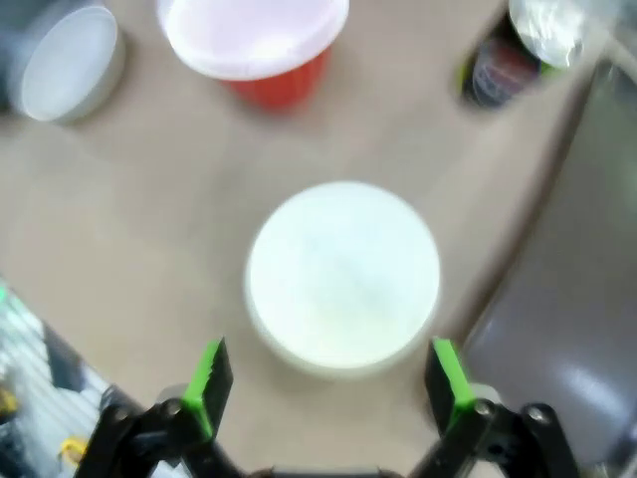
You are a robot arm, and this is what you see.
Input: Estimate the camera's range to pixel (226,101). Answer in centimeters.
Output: 26.0 centimeters.
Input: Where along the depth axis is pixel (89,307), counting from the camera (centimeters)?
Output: 27.0 centimeters.
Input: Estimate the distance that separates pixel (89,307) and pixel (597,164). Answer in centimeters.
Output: 46.3 centimeters.
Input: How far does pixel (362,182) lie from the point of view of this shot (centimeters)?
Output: 25.7 centimeters.
